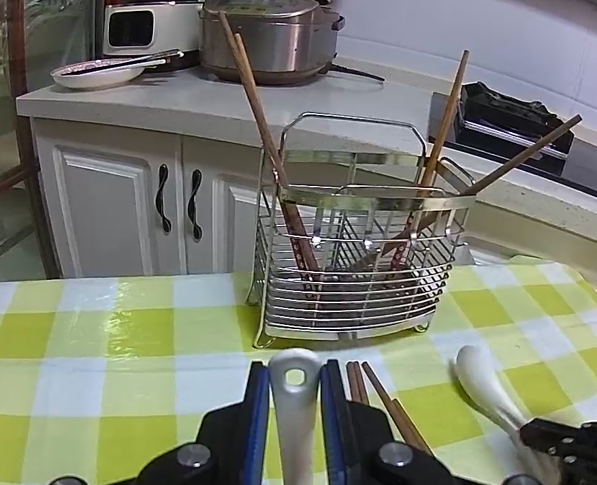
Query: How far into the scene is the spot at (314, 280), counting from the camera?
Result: 30.8 centimetres
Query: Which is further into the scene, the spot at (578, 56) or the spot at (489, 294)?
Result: The spot at (578, 56)
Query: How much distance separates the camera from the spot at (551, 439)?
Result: 22.8 centimetres
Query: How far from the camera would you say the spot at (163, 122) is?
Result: 60.4 centimetres
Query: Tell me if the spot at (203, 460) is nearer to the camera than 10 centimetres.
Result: Yes
